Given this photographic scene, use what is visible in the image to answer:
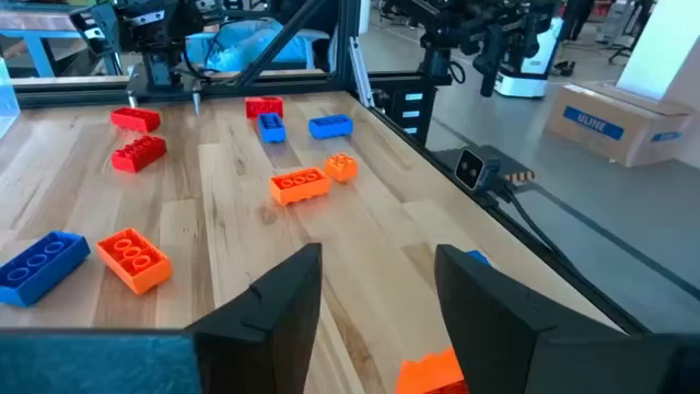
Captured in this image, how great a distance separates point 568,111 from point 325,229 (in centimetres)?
300.7

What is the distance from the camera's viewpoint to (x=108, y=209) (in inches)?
15.09

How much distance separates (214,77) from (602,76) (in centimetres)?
442.1

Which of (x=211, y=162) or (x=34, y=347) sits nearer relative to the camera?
(x=34, y=347)

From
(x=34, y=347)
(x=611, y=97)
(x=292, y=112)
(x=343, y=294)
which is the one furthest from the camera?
(x=611, y=97)

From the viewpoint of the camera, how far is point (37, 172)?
1.424 ft

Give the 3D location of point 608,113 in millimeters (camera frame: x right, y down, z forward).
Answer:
(1824, -620, 2494)

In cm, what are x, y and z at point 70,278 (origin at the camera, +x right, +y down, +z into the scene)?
(-24.2, 6.7, 30.1)

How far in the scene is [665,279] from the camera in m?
1.567

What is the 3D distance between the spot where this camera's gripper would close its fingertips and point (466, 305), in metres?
0.031

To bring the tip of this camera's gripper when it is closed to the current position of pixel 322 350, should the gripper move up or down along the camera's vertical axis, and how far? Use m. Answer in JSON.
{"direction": "down", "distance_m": 0.093}

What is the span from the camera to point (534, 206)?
2.002 meters

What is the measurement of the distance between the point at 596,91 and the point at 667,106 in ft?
1.467

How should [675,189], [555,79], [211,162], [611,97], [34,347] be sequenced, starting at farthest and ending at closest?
[555,79] → [611,97] → [675,189] → [211,162] → [34,347]

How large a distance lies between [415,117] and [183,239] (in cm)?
68.3

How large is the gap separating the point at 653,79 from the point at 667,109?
28.1 centimetres

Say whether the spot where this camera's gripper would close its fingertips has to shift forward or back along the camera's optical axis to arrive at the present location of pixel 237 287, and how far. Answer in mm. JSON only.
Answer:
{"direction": "forward", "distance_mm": 199}

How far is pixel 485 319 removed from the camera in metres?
0.077

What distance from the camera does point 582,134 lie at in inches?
105.45

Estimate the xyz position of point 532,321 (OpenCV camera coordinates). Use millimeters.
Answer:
(32, 22, 63)

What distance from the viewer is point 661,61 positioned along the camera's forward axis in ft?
8.066

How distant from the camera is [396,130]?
62.3cm

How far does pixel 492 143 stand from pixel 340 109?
7.216ft

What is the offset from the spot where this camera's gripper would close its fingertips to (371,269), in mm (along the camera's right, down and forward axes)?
(8, 47, 228)

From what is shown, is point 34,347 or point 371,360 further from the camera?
point 371,360

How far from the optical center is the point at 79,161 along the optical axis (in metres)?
0.461

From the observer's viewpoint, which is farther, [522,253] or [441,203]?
[441,203]
